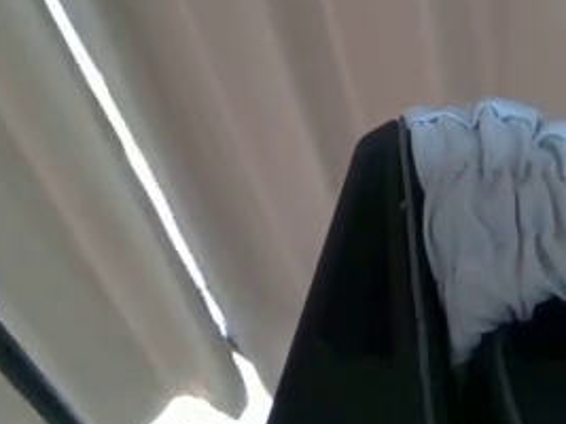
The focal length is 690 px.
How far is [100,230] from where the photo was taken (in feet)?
2.870

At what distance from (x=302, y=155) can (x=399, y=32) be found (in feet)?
0.633

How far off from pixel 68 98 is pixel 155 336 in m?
0.396

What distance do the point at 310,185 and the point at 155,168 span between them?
195mm

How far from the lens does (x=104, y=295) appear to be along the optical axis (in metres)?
0.967

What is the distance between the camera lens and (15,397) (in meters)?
1.054

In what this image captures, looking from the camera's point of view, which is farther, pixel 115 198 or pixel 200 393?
pixel 200 393

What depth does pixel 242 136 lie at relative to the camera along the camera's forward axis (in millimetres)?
850

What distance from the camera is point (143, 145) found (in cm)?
79.7

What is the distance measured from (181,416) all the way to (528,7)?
2.665ft

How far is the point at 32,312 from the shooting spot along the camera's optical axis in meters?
0.931

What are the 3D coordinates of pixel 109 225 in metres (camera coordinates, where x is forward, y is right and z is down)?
(0.867, -0.208, 0.014)

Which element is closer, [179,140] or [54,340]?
[179,140]

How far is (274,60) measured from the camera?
2.539ft

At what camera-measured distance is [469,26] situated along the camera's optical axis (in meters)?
0.815

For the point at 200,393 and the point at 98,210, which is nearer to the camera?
the point at 98,210

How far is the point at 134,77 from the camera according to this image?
0.751 meters

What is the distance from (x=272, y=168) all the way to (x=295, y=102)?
10.4 cm

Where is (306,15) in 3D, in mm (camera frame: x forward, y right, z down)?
(764, 25, -221)

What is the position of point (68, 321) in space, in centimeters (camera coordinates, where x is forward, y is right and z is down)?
(96.4, -28.1, 14.2)

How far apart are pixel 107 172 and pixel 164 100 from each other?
0.351 ft
